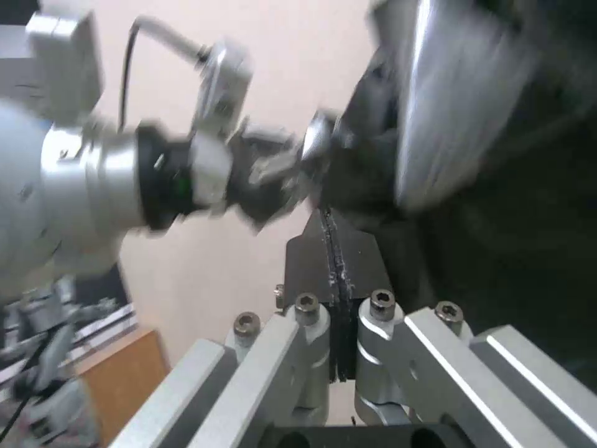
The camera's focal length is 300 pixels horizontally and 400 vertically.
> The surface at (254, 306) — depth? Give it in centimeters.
74.9
